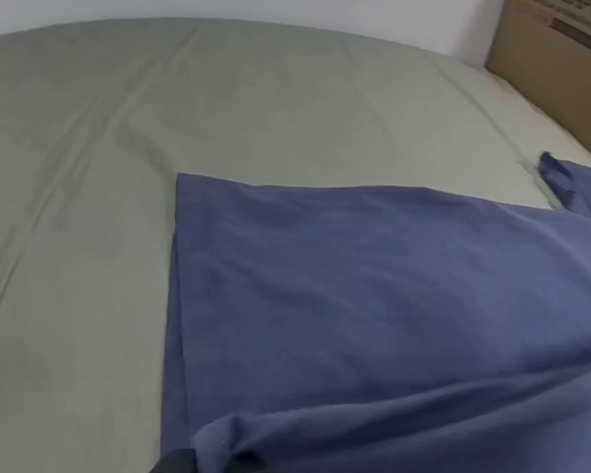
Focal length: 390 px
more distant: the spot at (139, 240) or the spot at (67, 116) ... spot at (67, 116)
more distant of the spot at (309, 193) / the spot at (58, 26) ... spot at (58, 26)
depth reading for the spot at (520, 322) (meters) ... 0.22
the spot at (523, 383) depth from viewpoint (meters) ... 0.19
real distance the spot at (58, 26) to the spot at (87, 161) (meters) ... 0.64
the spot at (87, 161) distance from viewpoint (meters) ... 0.28
